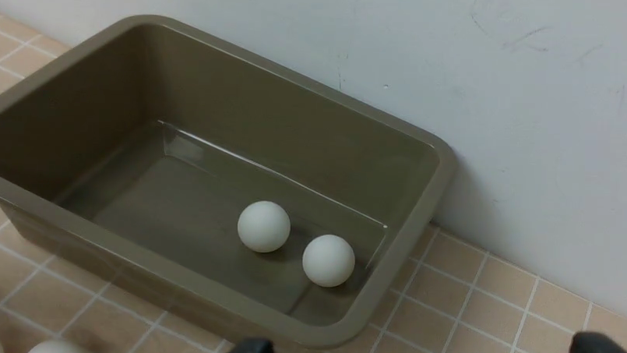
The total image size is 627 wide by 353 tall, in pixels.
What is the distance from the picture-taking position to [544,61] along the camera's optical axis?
48.9 cm

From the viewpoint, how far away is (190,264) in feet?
1.838

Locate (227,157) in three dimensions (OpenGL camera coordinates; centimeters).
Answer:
(-7.7, 1.7, -65.4)

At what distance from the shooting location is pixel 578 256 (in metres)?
0.567

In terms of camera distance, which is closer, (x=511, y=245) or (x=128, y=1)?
(x=511, y=245)

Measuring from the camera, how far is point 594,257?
0.559m

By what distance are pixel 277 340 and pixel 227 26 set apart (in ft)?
0.967

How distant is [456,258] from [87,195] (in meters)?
0.309

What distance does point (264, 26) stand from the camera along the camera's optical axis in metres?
0.607

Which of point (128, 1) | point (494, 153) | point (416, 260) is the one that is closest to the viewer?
point (494, 153)

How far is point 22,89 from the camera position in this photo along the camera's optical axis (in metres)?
0.549

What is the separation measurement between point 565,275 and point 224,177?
0.309m

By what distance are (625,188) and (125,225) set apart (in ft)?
1.280

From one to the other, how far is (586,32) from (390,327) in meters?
0.258

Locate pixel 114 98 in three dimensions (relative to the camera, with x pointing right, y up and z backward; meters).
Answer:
(-0.166, 0.065, -0.625)

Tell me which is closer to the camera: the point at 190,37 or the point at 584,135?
the point at 584,135

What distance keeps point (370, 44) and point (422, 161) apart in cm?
10.1

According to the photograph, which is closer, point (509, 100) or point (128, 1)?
point (509, 100)

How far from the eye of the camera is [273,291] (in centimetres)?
54.9

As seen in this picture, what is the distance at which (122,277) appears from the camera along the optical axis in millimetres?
515

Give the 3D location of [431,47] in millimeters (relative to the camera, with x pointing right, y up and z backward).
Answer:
(89, 98, -532)

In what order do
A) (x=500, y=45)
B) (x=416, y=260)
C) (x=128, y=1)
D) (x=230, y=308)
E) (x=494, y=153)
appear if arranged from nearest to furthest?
(x=230, y=308), (x=500, y=45), (x=494, y=153), (x=416, y=260), (x=128, y=1)

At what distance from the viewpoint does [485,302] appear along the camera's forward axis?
1.852 ft
